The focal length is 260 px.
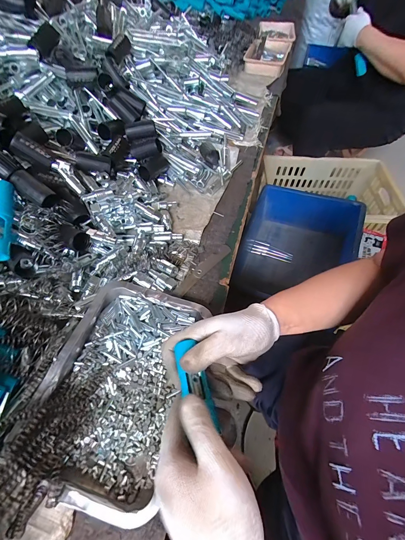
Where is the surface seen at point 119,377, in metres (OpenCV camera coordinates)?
(-0.113, 0.146, 0.350)

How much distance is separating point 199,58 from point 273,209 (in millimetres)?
498

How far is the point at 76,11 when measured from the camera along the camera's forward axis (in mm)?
597

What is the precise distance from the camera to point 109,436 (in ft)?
1.027

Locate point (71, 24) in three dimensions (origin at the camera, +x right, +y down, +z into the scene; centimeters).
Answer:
(-28.7, -53.9, 56.5)

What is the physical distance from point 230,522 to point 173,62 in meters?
0.837

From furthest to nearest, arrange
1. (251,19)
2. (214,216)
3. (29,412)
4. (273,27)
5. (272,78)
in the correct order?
(251,19) > (273,27) > (272,78) > (214,216) > (29,412)

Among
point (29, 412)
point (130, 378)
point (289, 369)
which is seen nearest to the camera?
point (29, 412)

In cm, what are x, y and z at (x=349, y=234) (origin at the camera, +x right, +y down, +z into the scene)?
(44.7, -10.7, 78.4)

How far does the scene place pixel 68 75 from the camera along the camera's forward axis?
52.3 cm

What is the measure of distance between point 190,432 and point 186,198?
44.7 cm

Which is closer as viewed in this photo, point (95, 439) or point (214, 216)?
point (95, 439)

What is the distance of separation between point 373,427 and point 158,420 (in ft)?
0.767

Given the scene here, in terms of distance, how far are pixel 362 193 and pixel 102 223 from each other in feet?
3.867

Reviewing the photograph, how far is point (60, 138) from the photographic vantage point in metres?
0.483

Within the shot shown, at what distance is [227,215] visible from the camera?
0.530 m

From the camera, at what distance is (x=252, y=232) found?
0.885 meters

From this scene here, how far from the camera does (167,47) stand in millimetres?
668

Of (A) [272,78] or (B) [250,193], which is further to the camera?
(A) [272,78]

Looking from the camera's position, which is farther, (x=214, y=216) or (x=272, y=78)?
(x=272, y=78)

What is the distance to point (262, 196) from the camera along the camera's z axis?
833 millimetres

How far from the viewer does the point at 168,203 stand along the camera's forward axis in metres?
0.525

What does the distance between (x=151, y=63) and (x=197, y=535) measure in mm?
825
